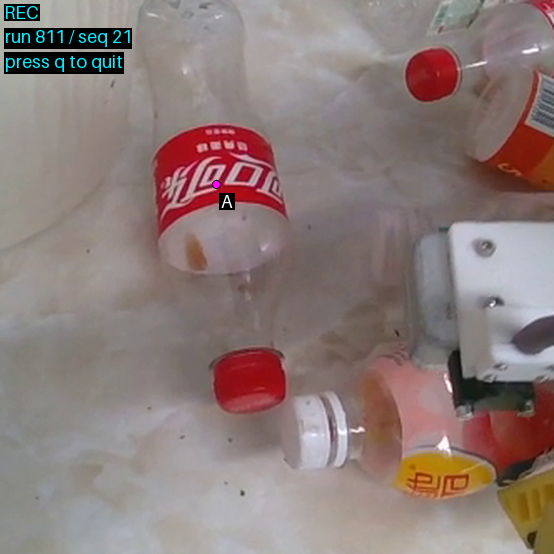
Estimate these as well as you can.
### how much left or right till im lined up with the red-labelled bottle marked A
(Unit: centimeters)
left: 1.9cm

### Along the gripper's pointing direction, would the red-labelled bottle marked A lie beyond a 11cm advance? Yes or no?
yes

